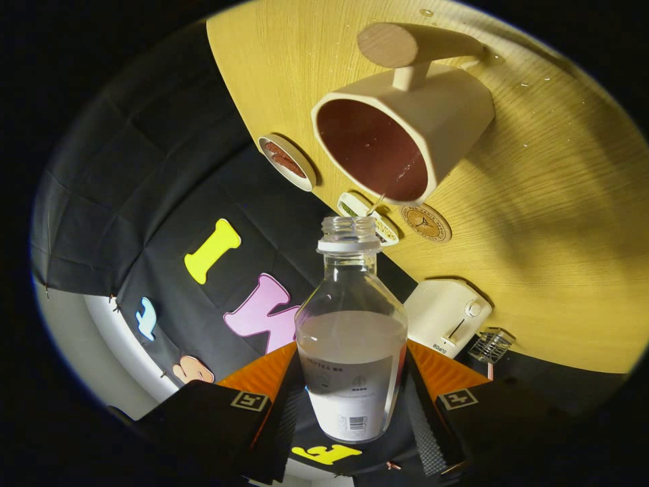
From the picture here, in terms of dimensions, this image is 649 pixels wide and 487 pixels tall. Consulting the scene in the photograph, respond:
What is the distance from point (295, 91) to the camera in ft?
0.860

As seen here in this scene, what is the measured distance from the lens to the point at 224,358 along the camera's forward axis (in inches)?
30.08

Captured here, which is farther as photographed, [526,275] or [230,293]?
[230,293]

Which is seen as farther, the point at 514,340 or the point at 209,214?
the point at 209,214

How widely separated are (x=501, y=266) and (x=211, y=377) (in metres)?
1.186

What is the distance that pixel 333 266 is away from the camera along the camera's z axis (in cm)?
11.0

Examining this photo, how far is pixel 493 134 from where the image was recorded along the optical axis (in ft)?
0.388

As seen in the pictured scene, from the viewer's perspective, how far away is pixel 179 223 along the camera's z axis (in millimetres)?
926

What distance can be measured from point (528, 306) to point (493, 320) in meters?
0.197

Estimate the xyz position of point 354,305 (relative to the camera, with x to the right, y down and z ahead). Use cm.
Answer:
(1.4, 3.4, 10.2)

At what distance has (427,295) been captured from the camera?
415 millimetres

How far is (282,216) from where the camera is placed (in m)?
0.823

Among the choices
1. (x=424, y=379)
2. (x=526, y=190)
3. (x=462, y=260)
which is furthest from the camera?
(x=462, y=260)

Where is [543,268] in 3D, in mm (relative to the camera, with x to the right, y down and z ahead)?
(257, 31, 164)

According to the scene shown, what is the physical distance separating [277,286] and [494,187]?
0.735 metres

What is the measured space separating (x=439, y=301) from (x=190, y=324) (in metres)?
1.003

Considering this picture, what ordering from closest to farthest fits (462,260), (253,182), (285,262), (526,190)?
(526,190) → (462,260) → (285,262) → (253,182)

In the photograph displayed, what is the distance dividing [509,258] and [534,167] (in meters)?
0.163

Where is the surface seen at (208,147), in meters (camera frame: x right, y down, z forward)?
(-0.561, -0.514, 0.844)

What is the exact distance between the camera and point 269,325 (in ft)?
2.464

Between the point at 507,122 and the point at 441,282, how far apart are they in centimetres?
38.7

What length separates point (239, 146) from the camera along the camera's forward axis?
950mm

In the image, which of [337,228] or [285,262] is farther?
[285,262]
